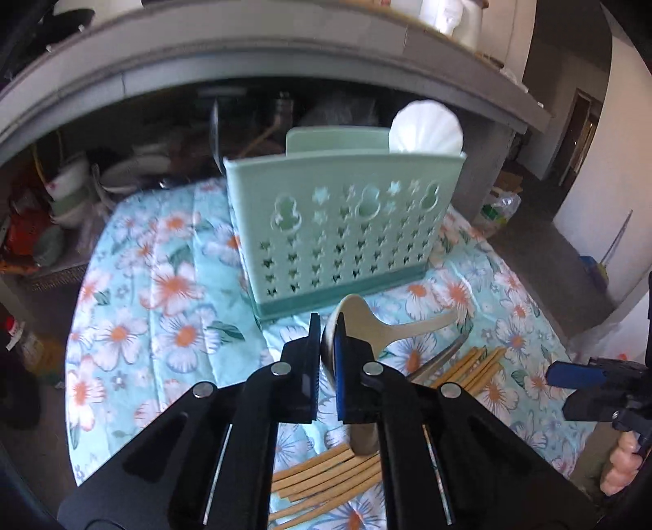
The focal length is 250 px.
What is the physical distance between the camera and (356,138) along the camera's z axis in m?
0.198

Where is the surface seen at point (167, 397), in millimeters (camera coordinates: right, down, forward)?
(-119, 103, 137)

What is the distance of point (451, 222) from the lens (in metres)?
0.356

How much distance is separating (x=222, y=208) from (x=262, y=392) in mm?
280

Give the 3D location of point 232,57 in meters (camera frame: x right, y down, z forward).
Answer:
(-0.117, -0.249, 0.216)

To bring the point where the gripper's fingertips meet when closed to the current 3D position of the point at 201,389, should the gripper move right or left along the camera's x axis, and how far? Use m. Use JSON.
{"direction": "left", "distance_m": 0.040}

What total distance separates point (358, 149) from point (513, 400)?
28.0 centimetres

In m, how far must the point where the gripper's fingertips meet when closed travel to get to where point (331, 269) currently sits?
0.078

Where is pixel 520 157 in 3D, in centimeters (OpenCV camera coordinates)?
(349.3, -184.9, 323.9)

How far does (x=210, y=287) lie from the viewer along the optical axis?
0.218 meters

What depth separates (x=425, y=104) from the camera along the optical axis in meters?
0.178

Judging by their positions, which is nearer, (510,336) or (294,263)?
(294,263)

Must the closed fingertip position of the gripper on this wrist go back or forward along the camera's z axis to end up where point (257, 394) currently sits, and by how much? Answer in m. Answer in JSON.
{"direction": "back", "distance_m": 0.066}

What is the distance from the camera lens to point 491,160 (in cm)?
54.5

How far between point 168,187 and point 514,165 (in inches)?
185.21

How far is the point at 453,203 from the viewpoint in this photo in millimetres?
670

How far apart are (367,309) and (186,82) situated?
339 millimetres

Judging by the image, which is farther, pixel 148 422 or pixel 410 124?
pixel 410 124

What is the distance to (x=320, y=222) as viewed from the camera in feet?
0.551

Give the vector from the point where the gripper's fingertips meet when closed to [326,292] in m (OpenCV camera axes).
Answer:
(-0.001, -0.006, 0.088)

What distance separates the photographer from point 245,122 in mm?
634

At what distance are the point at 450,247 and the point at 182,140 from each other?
65.4 cm

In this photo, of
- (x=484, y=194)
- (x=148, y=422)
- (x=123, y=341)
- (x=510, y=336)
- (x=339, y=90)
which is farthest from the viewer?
(x=484, y=194)

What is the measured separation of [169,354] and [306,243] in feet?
0.471

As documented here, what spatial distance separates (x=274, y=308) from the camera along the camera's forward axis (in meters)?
0.206

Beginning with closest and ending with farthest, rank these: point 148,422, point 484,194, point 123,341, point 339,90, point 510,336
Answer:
point 148,422, point 123,341, point 510,336, point 339,90, point 484,194

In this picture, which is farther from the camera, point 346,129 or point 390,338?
point 346,129
